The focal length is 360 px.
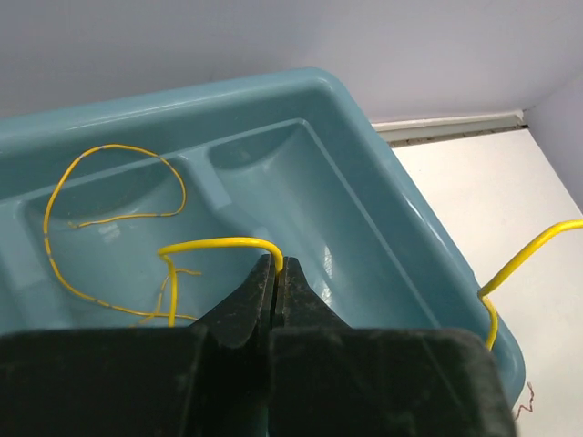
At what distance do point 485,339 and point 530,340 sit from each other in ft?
0.67

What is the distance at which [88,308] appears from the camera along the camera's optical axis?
21.5 centimetres

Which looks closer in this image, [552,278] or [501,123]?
[552,278]

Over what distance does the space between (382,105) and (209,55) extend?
239mm

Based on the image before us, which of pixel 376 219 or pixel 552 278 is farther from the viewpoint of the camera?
pixel 552 278

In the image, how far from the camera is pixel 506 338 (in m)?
0.27

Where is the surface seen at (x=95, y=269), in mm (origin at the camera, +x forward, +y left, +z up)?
(232, 131, -30)

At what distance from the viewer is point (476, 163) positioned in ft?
1.69

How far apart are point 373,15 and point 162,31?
0.530ft

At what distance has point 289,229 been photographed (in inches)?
12.49

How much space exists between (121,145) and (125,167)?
2.0 centimetres

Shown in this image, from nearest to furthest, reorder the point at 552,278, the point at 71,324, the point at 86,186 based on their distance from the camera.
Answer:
the point at 71,324
the point at 86,186
the point at 552,278

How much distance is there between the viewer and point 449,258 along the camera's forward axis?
0.903ft

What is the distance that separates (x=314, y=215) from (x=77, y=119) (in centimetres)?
20.0

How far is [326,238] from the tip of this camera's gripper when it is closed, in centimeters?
17.8

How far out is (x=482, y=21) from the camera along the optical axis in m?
0.34

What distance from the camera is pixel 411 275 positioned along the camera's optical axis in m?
0.30

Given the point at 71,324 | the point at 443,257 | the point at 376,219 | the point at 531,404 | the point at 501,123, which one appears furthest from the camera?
the point at 501,123

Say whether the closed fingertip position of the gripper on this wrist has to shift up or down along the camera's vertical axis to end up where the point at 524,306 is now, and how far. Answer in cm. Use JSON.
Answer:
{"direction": "down", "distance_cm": 8.6}

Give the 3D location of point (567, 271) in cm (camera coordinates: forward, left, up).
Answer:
(50.8, -39.5, -6.9)

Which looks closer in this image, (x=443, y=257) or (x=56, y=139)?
(x=56, y=139)

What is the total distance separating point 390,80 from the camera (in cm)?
37.9

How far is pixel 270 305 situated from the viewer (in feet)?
0.31

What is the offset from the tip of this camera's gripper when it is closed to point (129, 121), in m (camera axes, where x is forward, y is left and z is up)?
(0.052, 0.088, 0.074)

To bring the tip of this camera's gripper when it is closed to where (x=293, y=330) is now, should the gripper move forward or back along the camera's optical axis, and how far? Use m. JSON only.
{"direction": "back", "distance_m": 0.115}

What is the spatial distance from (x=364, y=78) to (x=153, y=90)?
205 mm

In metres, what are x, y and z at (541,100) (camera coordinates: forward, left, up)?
(0.652, -0.458, 0.228)
